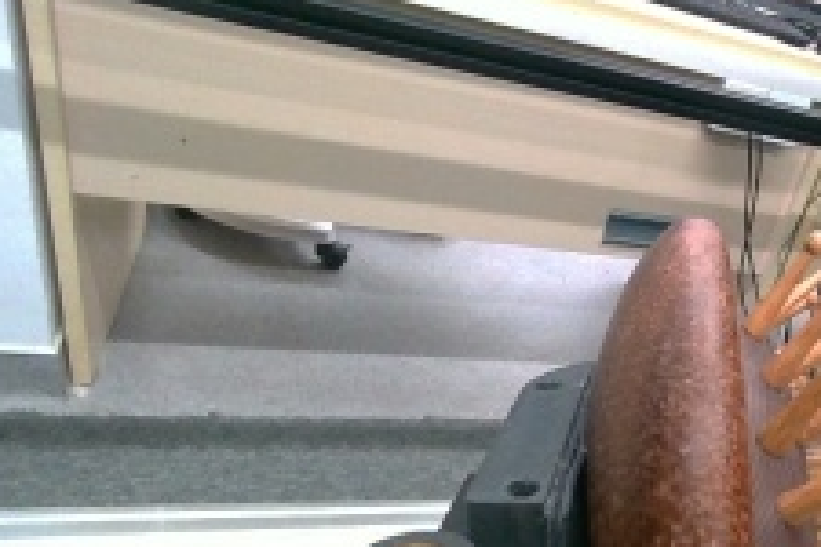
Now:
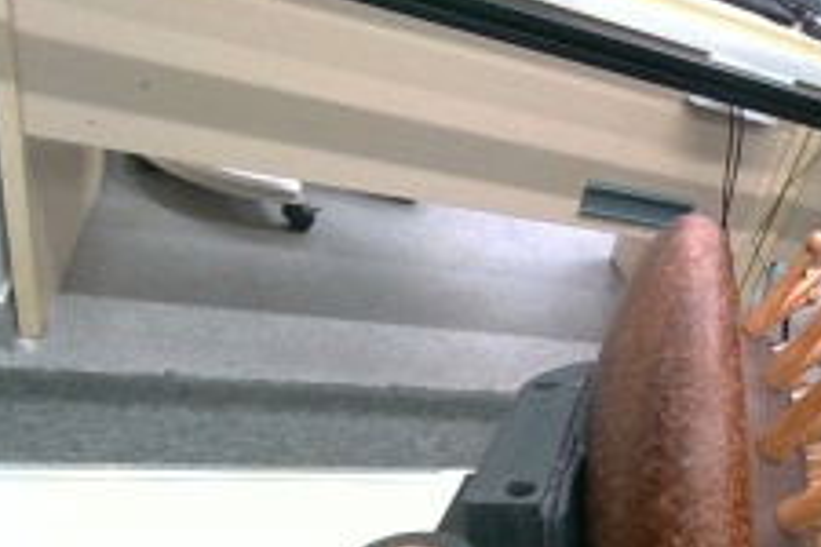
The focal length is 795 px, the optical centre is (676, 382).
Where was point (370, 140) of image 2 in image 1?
[398, 180]
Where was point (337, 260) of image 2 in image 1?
[369, 297]
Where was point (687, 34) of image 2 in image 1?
[702, 62]
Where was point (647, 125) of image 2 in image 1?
[667, 152]
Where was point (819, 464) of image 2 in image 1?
moved
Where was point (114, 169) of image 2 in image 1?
[157, 220]
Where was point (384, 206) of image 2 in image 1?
[414, 242]
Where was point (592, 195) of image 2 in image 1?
[616, 222]
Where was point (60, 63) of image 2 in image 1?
[104, 124]
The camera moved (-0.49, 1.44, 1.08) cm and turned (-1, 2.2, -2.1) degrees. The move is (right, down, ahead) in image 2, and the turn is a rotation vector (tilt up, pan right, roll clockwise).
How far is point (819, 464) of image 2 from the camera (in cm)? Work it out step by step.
Match in image 1: it moved, so can't triangulate
Depth ≈ 10.7 cm
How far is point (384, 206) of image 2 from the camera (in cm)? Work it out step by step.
Match in image 1: (414, 242)
Lens distortion: small
Without the rotation = (414, 242) rotated by (1, -2.2, 2.1) degrees = (384, 215)
Disparity in y = 215 − 206 = 9 px, too small to triangulate
Depth ≈ 191.0 cm
